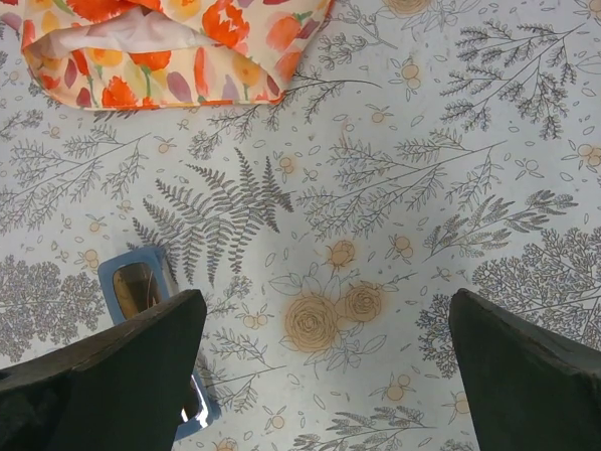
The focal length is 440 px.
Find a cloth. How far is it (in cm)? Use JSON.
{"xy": [137, 54], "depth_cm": 33.6}
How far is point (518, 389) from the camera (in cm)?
9.5
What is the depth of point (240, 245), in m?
0.339
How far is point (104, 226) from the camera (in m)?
0.362
